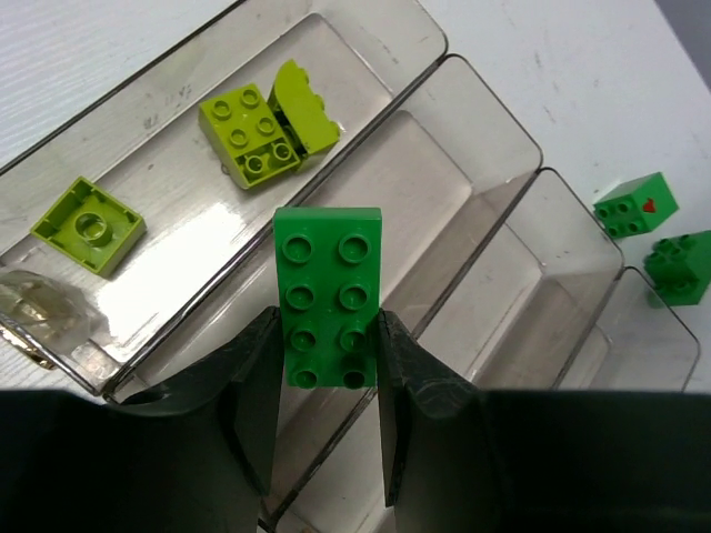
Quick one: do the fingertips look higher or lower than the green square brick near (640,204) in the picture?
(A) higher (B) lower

B

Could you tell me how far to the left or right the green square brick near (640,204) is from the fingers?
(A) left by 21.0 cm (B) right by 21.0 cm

B

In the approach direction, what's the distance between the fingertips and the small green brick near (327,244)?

0.6 cm.

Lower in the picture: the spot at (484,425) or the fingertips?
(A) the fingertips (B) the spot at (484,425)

B

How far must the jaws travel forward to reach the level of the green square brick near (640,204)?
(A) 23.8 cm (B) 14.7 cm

B

